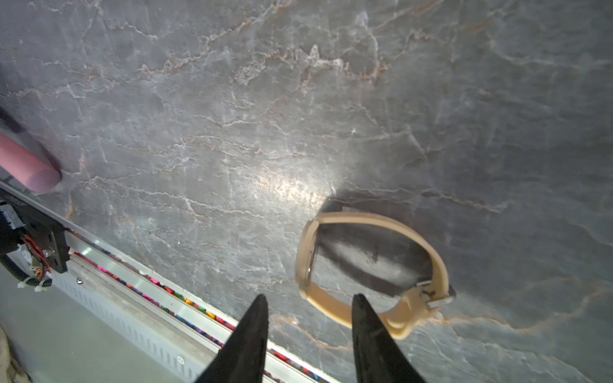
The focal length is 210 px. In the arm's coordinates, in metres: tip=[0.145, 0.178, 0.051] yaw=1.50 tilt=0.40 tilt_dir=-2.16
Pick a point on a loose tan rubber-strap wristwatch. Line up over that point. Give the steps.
Loose tan rubber-strap wristwatch: pixel (365, 217)
Where the gripper would land: (333, 254)
Error right in the picture ≈ 0.018 m
Error up in the picture ≈ 0.029 m
Picture right, in the arm's axes = (cos(yaw), sin(yaw)) = (cos(1.50), sin(1.50)) = (0.071, 0.997)
Picture up, in the arm's axes = (-sin(yaw), cos(yaw)) = (-0.997, 0.071)
Move = error right · picture right + error up · picture up = 0.018 · (0.071, 0.997) + 0.029 · (-0.997, 0.071) = (-0.028, 0.020) m
Goal = tip + move = (0.145, 0.178) + (-0.028, 0.020) = (0.117, 0.198) m
Distance to move = √((-0.028)² + 0.020²) = 0.034 m
Lined up already (within 0.02 m)? 0.034 ≥ 0.02, so no
